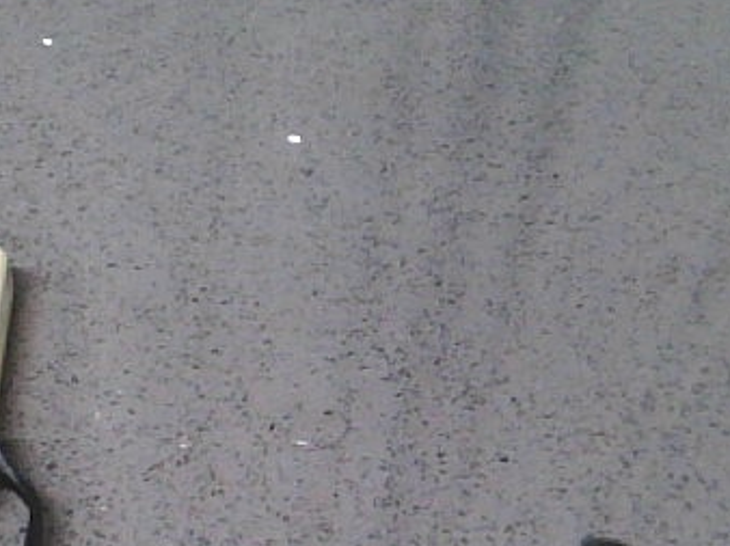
<question>Can you measure the point at (22,387) to the point at (312,208)?
A: 5.5 in B: 19.8 in C: 37.4 in D: 10.5 in</question>
<answer>A: 5.5 in</answer>
<question>Find the distance between the point at (556,242) and the camera.
A: 12.0 in B: 16.9 in C: 6.0 in D: 8.5 in</question>
<answer>B: 16.9 in</answer>
<question>What's the range from the camera to the point at (523,355)?
A: 15.1 in B: 23.2 in C: 35.7 in</question>
<answer>A: 15.1 in</answer>
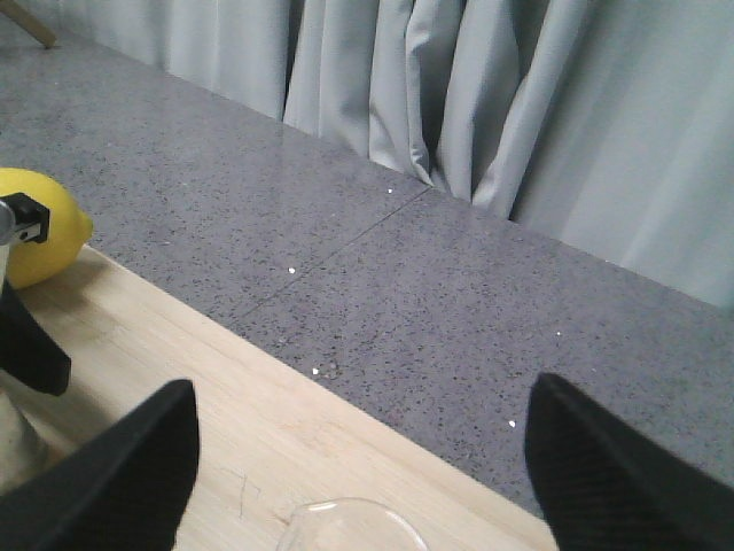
<question>Can you measure the point at (220,231) to the point at (307,441)?
A: 2.1 in B: 4.3 in C: 1.0 in D: 8.7 in</question>
<answer>D: 8.7 in</answer>
<question>Find the distance between the point at (307,441) and the camera.
A: 5.9 in B: 34.2 in C: 10.6 in D: 19.1 in</question>
<answer>C: 10.6 in</answer>
<question>What's the range from the camera to the point at (101,116)?
A: 39.4 in B: 22.6 in C: 68.8 in D: 12.9 in</question>
<answer>B: 22.6 in</answer>
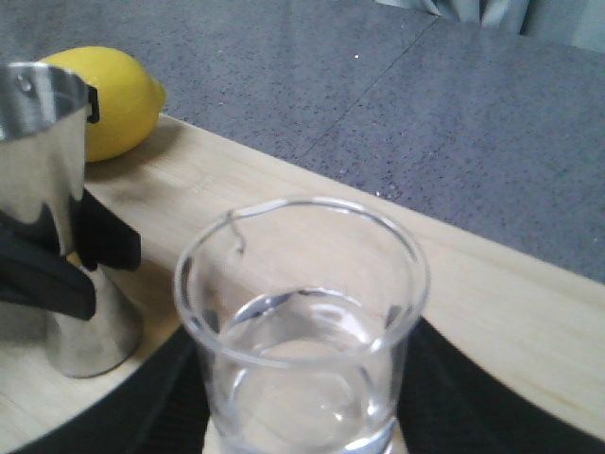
<question>Can you measure the point at (208,392) to the point at (329,319)?
A: 2.1 in B: 1.2 in</question>
<answer>A: 2.1 in</answer>
<question>Find the distance between the point at (329,319) and the camera.
A: 17.9 in B: 5.9 in C: 10.3 in D: 31.2 in</question>
<answer>B: 5.9 in</answer>
<question>What's the range from the camera to the point at (35,288)?
A: 6.4 in B: 23.6 in C: 9.9 in D: 15.3 in</question>
<answer>A: 6.4 in</answer>
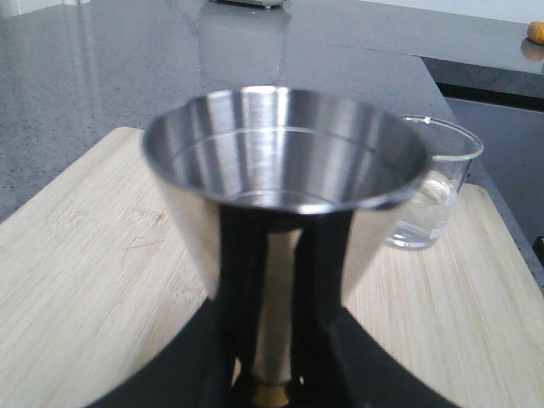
<question>Can you measure the point at (201,82) to the point at (227,313)?
A: 11.5 in B: 17.0 in</question>
<answer>B: 17.0 in</answer>
<question>Find the distance between the point at (521,266) and the camera.
A: 16.6 in B: 30.0 in C: 9.2 in</question>
<answer>C: 9.2 in</answer>
<question>What's the range from the camera to the point at (195,54)?
A: 31.9 in B: 22.4 in</question>
<answer>B: 22.4 in</answer>
